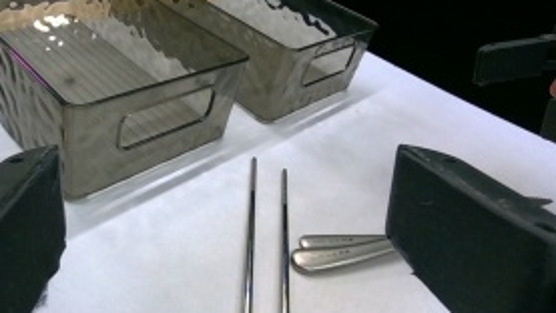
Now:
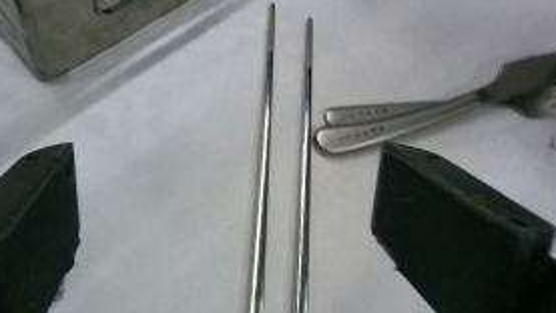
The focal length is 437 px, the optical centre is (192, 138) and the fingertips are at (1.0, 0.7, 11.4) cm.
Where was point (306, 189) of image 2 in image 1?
[286, 299]
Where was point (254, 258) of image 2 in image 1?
out of view
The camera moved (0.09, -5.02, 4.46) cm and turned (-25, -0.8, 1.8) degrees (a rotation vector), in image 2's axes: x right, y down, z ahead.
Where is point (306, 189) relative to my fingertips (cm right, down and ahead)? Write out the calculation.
In image 1: (286, 299)
Lens distortion: small
Corrected for the turn = (286, 299) rotated by (25, 0.8, -1.8) degrees = (289, 99)
Disparity in y = 99 - 189 = -90 px
Pixels from centre = 99 - 138 = -39 px
Depth = (focal length * move down - pixels from centre * move ahead) / disparity = (437 * (-5.02) - (-39) * 4.46) / (-90) = (-2193.74 - (-173.94)) / (-90) = -2019.8 / (-90) = 22.4 cm
Right of the camera = (x - centre x) * depth / focal length = (306 - 192) * 22.4 / 437 = 5.8 cm
Down from the camera = (y - centre y) * depth / focal length = (189 - 138) * 22.4 / 437 = 2.6 cm
From the fingertips = (right, down, depth) - fingertips = (5.8, 2.6, 22.4) - (1.0, 0.7, 11.4) = (4.8, 1.9, 11.0) cm
Between the fingers? no
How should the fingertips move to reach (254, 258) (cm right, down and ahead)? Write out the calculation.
In image 1: out of view, so can't triangulate
Depth by eye: about 20.5 cm
Right of the camera = (x - centre x) * depth / focal length = (254 - 192) * 20.5 / 437 = 2.9 cm
Down from the camera = (y - centre y) * depth / focal length = (258 - 138) * 20.5 / 437 = 5.6 cm
From the fingertips = (right, down, depth) - fingertips = (2.9, 5.6, 20.5) - (1.0, 0.7, 11.4) = (1.9, 4.9, 9.1) cm
Between the fingers? no
